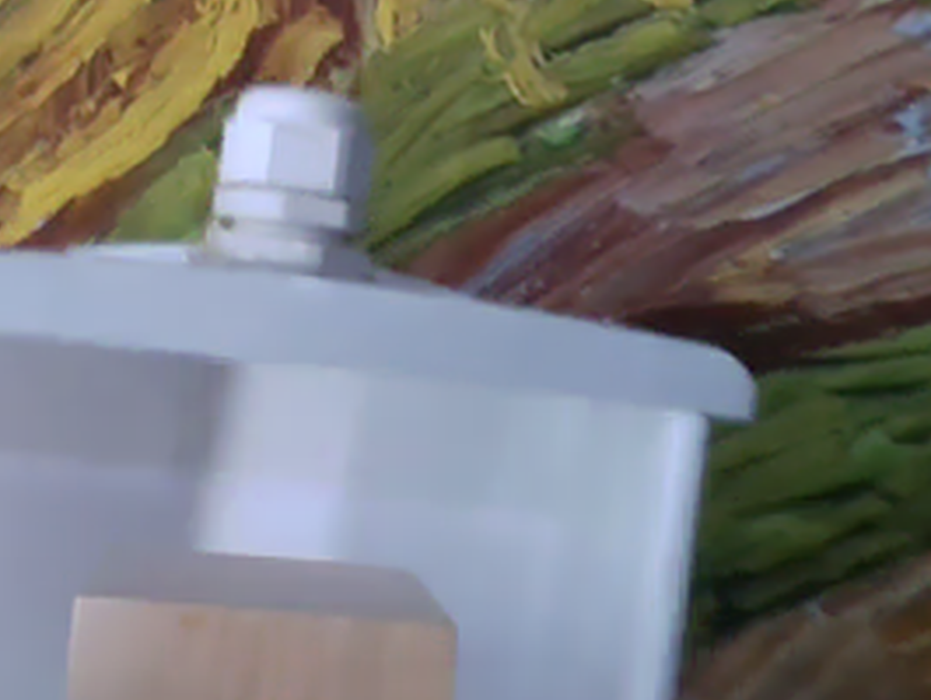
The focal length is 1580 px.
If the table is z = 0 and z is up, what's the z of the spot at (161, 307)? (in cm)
It's 19.2cm up.

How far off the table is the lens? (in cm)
It's 45.1cm up.

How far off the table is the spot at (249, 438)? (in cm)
Its height is 9.8cm.

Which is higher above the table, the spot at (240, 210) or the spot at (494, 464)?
The spot at (240, 210) is higher.

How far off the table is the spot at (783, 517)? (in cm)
It's 0.0cm up.

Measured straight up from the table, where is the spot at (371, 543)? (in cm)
Its height is 10.5cm.

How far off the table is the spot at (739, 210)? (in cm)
It's 0.0cm up.

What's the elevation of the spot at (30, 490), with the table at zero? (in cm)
Its height is 9.8cm.

